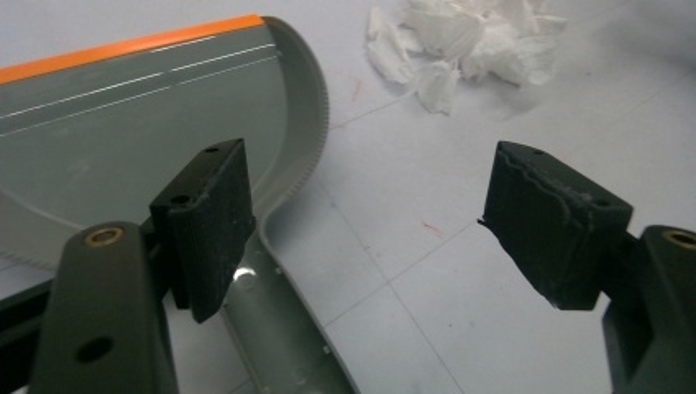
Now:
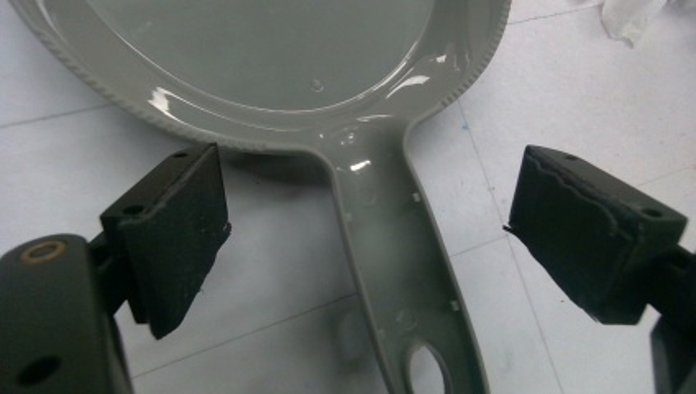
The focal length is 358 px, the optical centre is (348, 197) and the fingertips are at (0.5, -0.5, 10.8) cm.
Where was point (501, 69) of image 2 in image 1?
[352, 155]
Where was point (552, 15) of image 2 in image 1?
[382, 107]
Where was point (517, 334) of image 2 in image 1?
[419, 364]
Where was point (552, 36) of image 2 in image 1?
[387, 122]
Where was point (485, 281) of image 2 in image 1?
[379, 326]
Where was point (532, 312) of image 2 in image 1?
[428, 342]
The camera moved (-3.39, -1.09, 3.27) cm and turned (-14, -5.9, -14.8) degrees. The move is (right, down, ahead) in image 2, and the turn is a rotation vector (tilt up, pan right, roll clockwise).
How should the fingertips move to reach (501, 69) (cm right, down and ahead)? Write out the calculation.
Same point in image 1: (352, 155)
Lens distortion: small
With the camera's turn undone = (352, 155) rotated by (14, 5.9, 14.8) degrees = (413, 70)
Disparity in x = 413 - 501 = -88 px
Pixels from centre = 413 - 348 = 65 px
Depth = (focal length * move right - pixels from centre * move ahead) / disparity = (358 * (-3.39) - 65 * 3.27) / (-88) = (-1213.62 - 212.55) / (-88) = -1426.17 / (-88) = 16.2 cm
Right of the camera = (x - centre x) * depth / focal length = (501 - 348) * 16.2 / 358 = 6.9 cm
Down from the camera = (y - centre y) * depth / focal length = (69 - 197) * 16.2 / 358 = -5.8 cm
Offset = (right, down, depth) - fingertips = (6.9, -5.8, 16.2) - (0.5, -0.5, 10.8) = (6.4, -5.3, 5.4) cm
Is that point where the fingertips would close? no
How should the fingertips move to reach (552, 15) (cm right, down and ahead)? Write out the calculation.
Same point in image 1: (382, 107)
Lens distortion: small
With the camera's turn undone = (382, 107) rotated by (14, 5.9, 14.8) degrees = (461, 23)
Disparity in x = 461 - 552 = -91 px
Pixels from centre = 461 - 348 = 113 px
Depth = (focal length * move right - pixels from centre * move ahead) / disparity = (358 * (-3.39) - 113 * 3.27) / (-91) = (-1213.62 - 369.51) / (-91) = -1583.13 / (-91) = 17.4 cm
Right of the camera ≈ 10.1 cm
Down from the camera ≈ -9.0 cm
Offset = (right, down, depth) - fingertips = (10.1, -9.0, 17.4) - (0.5, -0.5, 10.8) = (9.6, -8.5, 6.6) cm
Is that point where the fingertips would close? no
